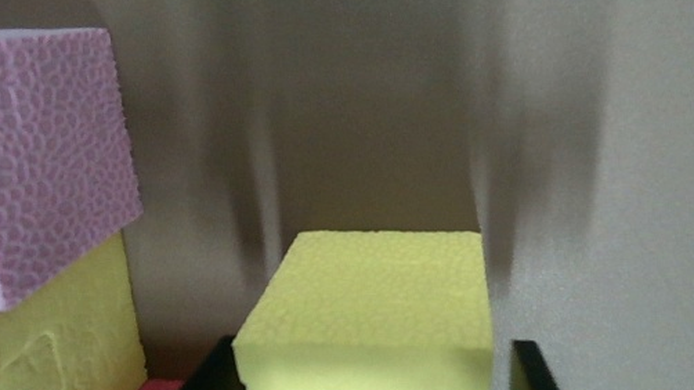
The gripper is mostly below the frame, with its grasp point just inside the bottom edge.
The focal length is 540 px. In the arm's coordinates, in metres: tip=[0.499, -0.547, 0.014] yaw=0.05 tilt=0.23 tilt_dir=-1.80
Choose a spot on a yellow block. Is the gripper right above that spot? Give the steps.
Yellow block: pixel (364, 343)
Where the gripper would land: (379, 375)
Error right in the picture: about 0.004 m
Error up in the picture: about 0.042 m
Picture right, in the arm's axes = (cos(yaw), sin(yaw)) = (cos(0.05), sin(0.05)) = (0.999, 0.050)
Picture up, in the arm's axes = (-sin(yaw), cos(yaw)) = (-0.050, 0.999)
Move = error right * picture right + error up * picture up = 0.004 * (0.999, 0.050) + 0.042 * (-0.050, 0.999) = (0.002, 0.042) m
Target = tip + move = (0.499, -0.547) + (0.002, 0.042) = (0.501, -0.505) m
Length of the move = sqrt(0.002^2 + 0.042^2) = 0.042 m
Lined up (within 0.02 m)? 0.042 >= 0.02, so no
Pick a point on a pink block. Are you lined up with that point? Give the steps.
Pink block: pixel (51, 177)
Where the gripper would land: (379, 375)
Error right in the picture: about -0.080 m
Error up in the picture: about 0.068 m
Picture right, in the arm's axes = (cos(yaw), sin(yaw)) = (cos(0.05), sin(0.05)) = (0.999, 0.050)
Picture up, in the arm's axes = (-sin(yaw), cos(yaw)) = (-0.050, 0.999)
Move = error right * picture right + error up * picture up = -0.080 * (0.999, 0.050) + 0.068 * (-0.050, 0.999) = (-0.083, 0.064) m
Target = tip + move = (0.499, -0.547) + (-0.083, 0.064) = (0.416, -0.483) m
Length of the move = sqrt((-0.083)^2 + 0.064^2) = 0.105 m
Lined up (within 0.02 m)? 0.105 >= 0.02, so no
